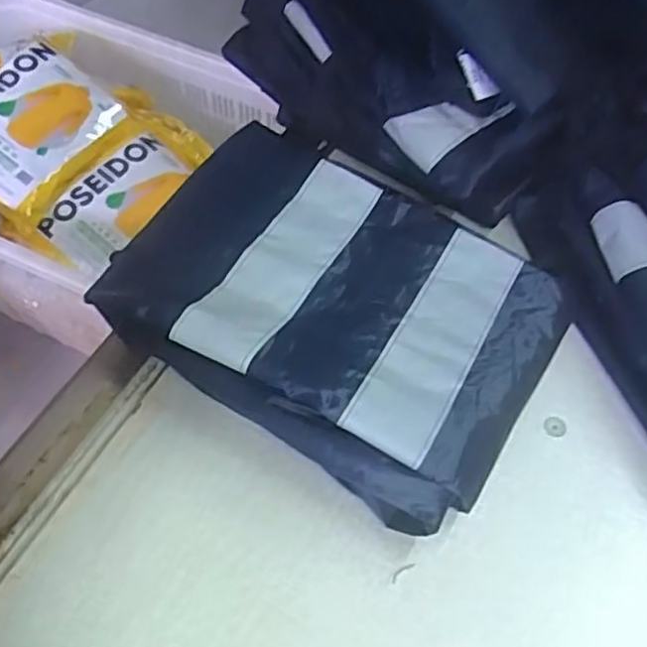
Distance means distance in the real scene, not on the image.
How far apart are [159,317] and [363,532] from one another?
17.1 cm

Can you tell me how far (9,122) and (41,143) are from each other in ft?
0.188

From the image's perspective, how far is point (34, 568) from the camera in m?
0.379

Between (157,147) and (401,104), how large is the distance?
882 millimetres

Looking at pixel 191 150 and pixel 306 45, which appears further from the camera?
pixel 191 150

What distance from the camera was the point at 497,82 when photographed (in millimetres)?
473

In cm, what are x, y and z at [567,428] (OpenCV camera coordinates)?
(15.7, 6.7, 44.6)

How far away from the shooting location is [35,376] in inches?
62.52

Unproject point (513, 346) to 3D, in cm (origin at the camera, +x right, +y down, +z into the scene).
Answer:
(12.2, 1.5, 44.4)

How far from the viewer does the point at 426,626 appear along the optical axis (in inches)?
14.65

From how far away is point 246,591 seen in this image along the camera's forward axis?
377mm

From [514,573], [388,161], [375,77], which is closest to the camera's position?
[514,573]

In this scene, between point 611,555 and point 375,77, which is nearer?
point 611,555

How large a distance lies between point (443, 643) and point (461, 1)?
397 mm

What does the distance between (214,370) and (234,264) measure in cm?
7.3

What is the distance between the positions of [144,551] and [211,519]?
40 mm

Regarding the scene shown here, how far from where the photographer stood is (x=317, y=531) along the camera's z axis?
0.397 metres

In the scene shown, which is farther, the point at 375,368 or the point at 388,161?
the point at 388,161

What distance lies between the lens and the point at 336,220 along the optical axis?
18.62 inches

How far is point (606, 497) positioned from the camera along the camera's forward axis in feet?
1.369

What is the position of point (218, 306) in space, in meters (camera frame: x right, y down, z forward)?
(-0.063, -0.010, 0.417)

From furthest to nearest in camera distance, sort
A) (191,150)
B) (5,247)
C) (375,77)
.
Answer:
(191,150), (5,247), (375,77)

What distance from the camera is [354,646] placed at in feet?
1.199
